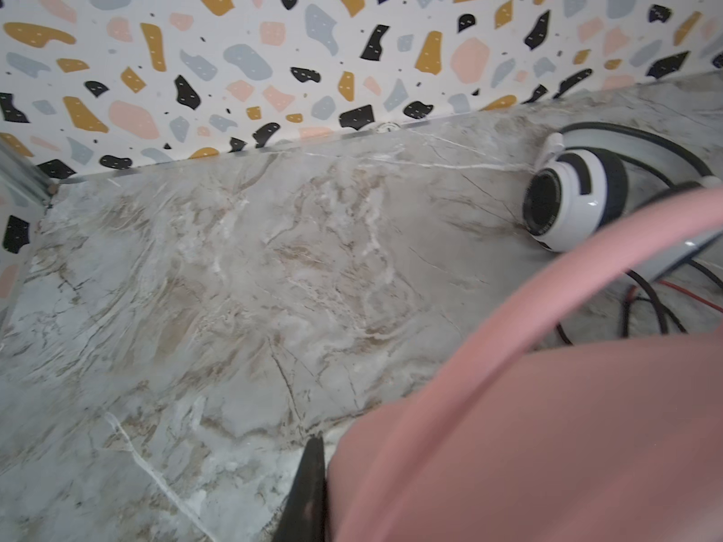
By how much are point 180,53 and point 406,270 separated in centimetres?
38.6

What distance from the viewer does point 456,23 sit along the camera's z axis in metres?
0.430

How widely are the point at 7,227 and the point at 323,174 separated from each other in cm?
48.3

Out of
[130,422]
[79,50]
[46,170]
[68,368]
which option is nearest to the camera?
[130,422]

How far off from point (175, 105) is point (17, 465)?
0.440 meters

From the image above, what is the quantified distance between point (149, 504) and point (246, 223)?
0.302m

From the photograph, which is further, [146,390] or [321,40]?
[321,40]

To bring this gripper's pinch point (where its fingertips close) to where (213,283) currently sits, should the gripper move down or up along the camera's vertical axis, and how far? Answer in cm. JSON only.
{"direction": "up", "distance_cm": 4.0}

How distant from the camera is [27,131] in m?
0.412

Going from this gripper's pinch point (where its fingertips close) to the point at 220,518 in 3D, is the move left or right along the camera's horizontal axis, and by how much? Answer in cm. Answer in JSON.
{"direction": "left", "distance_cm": 11.7}

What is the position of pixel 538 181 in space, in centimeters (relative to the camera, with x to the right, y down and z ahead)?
(19.0, -9.0, 34.9)

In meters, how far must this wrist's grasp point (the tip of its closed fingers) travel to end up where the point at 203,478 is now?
0.256

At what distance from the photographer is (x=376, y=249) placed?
383 mm

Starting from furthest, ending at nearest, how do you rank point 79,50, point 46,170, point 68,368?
point 46,170 → point 79,50 → point 68,368

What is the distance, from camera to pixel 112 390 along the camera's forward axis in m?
0.303

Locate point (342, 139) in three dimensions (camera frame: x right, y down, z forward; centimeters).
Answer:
(-3.3, -19.6, 49.5)

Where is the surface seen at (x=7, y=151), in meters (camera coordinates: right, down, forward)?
(-0.520, -0.166, 0.416)

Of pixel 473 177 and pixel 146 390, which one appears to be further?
pixel 473 177

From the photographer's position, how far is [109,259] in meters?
0.383

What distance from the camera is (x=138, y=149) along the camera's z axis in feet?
1.534

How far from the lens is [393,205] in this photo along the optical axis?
0.417 meters

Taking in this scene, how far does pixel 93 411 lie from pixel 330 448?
0.830ft

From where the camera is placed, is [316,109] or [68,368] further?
[316,109]

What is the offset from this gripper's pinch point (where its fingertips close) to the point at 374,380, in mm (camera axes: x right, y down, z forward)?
(20, 50, 215)

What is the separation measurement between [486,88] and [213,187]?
45.1cm

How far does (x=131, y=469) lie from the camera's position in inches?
10.55

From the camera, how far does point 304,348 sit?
12.74 inches
